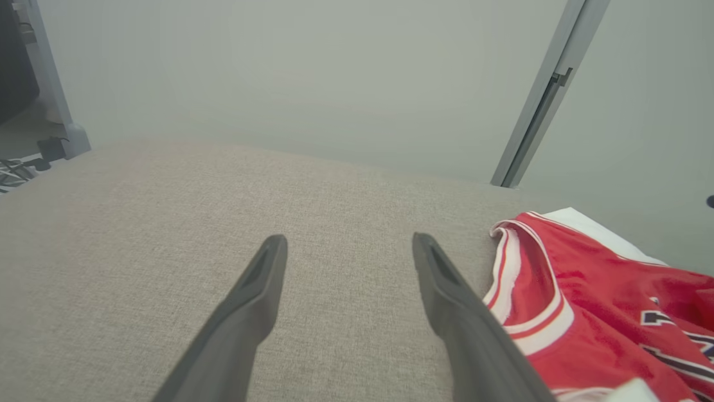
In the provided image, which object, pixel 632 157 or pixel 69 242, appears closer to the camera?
pixel 69 242

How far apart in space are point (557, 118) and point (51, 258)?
800 millimetres

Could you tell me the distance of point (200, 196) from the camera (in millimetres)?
297

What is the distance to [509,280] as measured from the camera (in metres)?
0.24

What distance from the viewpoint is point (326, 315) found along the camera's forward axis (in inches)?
7.88

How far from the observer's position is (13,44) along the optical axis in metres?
1.27

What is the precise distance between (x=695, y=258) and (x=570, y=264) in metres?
0.21

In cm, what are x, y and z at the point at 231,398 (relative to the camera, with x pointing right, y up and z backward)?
(-2.6, -4.0, -6.0)

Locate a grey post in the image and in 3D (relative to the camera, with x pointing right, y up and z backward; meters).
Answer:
(554, 78), at (0.387, 0.239, -0.623)

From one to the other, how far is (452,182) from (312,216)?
0.696 feet

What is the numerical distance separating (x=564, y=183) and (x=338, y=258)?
69.5 cm

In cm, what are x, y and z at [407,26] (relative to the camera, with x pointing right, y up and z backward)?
(8.9, 31.1, -57.8)

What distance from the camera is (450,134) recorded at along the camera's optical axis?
2.210 feet

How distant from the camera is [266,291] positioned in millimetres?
79

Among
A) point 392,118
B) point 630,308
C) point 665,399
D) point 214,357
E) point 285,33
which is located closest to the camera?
point 214,357

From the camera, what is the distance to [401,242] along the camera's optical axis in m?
0.27

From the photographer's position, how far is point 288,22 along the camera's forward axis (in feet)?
1.91

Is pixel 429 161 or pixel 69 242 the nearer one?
pixel 69 242
